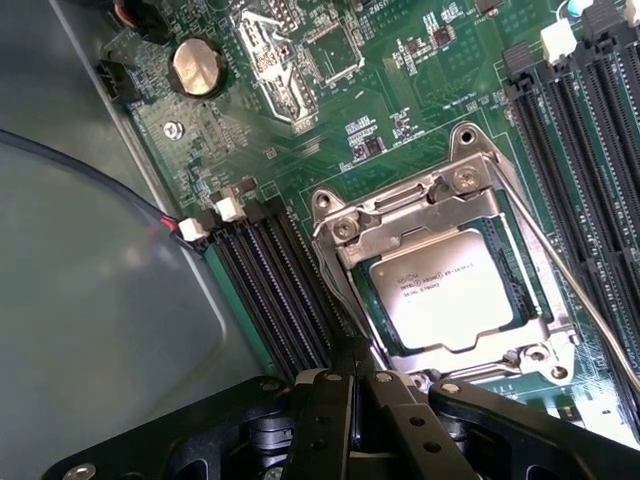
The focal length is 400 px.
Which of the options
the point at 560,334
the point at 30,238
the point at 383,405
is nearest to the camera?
the point at 383,405

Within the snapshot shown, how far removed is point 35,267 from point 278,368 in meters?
0.11

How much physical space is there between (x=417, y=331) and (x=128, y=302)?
108mm

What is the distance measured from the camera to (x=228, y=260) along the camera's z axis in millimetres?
171

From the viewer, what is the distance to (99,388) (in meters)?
0.12

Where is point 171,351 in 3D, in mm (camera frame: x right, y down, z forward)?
(-56, 41, 149)

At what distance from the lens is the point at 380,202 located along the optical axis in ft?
0.47

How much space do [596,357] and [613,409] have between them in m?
0.02

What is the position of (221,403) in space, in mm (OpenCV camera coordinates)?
(-24, 40, 97)

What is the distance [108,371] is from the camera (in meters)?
0.12

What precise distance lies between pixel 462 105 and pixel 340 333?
0.10m

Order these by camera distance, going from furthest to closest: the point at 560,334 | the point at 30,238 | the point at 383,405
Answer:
1. the point at 560,334
2. the point at 30,238
3. the point at 383,405

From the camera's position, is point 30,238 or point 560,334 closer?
point 30,238

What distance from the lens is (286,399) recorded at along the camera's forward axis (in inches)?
4.10

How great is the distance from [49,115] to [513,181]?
16.3 centimetres

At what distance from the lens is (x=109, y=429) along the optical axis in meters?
0.12

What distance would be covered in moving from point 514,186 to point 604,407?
93 millimetres

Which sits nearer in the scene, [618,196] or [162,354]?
[618,196]

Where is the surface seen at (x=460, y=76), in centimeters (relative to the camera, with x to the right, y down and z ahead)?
(4.7, -5.6, 13.0)

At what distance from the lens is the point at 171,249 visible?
0.17 metres

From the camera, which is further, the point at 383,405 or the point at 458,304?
the point at 458,304

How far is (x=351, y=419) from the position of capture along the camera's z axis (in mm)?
92

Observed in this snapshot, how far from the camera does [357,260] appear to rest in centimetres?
15.1
